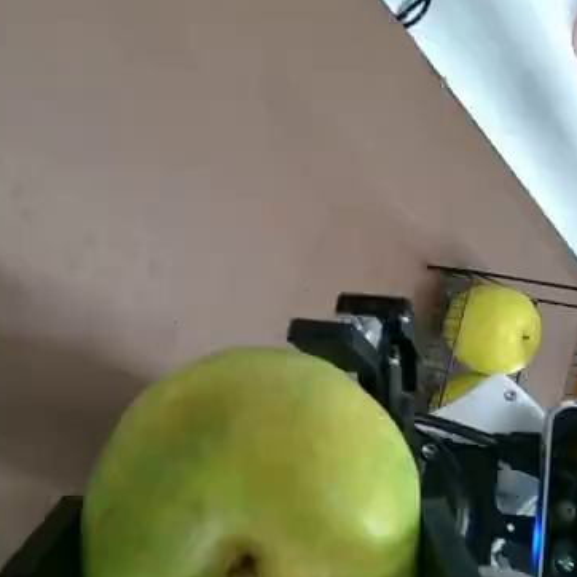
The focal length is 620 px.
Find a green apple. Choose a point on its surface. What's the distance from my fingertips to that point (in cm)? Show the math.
Where the fingertips would meet: pixel (256, 514), depth ≈ 15.6 cm
Green apple: pixel (249, 526), depth ≈ 11.6 cm
Forward = object depth - fingertip depth = 11.6 - 15.6 = -4.0 cm
Right of the fingertips ≈ 0.1 cm
Down from the fingertips ≈ -1.0 cm
Straight-line distance = √(forward² + right² + down²) = √((-4.0)² + 0.1² + (-1.0)²) = 4.1 cm
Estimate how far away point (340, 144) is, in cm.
63.2
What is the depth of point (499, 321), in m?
0.722
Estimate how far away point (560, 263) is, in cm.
104.8
